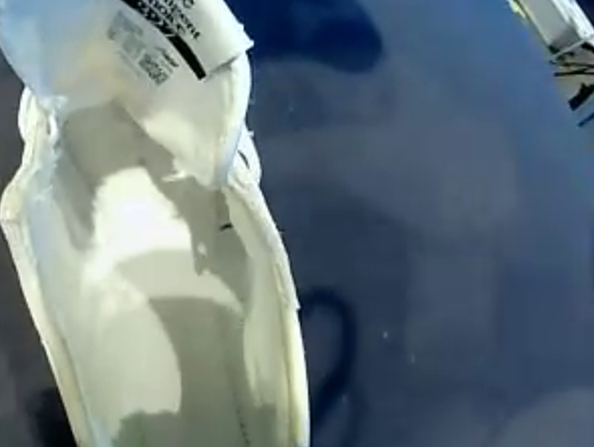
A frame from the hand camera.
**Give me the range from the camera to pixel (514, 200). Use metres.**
0.288 metres

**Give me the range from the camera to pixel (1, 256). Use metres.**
0.180 metres

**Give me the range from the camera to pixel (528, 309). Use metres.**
0.264 metres

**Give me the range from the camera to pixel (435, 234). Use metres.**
0.256 metres

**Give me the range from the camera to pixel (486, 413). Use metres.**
0.231 metres

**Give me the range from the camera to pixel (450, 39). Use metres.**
0.328 metres

